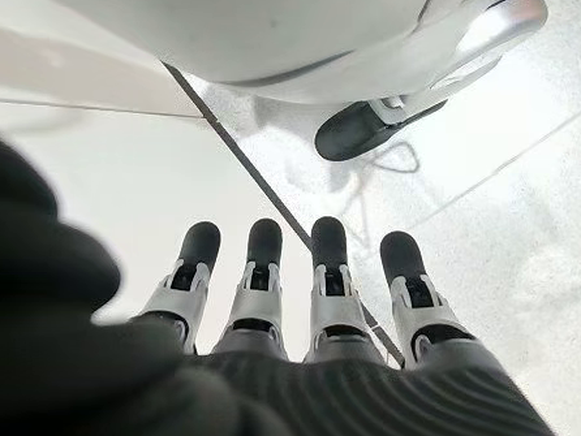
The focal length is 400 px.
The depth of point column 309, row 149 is 59.0 cm.
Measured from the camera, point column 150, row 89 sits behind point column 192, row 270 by 37.8 cm.
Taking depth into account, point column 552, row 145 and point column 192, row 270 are 54.2 cm apart.
